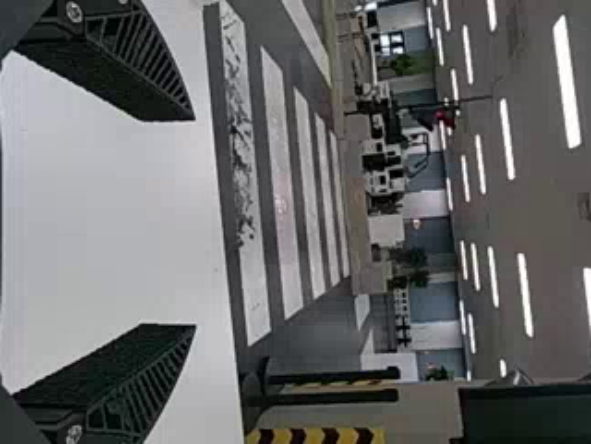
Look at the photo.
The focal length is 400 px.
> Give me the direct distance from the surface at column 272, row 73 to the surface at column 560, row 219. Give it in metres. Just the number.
3.42
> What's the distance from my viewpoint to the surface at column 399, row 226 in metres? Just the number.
8.79
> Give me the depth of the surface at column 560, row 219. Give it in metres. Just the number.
4.14
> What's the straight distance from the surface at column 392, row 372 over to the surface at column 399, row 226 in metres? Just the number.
6.57
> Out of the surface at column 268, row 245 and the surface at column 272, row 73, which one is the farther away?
surface at column 272, row 73
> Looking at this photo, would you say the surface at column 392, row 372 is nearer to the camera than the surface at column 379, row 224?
Yep
